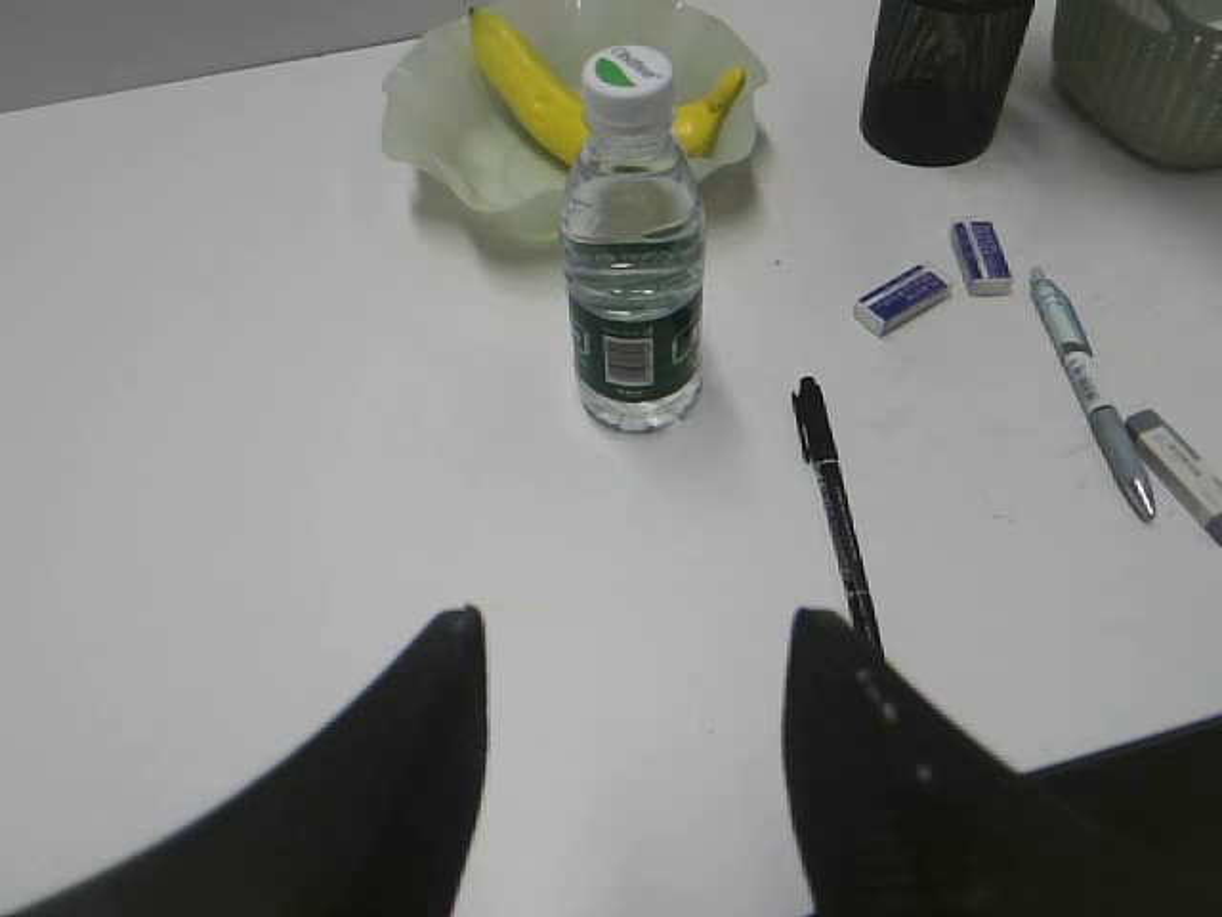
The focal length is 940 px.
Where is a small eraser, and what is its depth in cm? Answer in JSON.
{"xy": [919, 287], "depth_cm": 47.1}
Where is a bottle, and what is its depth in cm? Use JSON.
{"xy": [634, 214], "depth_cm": 34.3}
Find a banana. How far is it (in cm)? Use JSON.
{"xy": [541, 100], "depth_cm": 54.6}
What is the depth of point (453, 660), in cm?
10.1
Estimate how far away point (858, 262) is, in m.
0.501
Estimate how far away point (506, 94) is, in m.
0.561
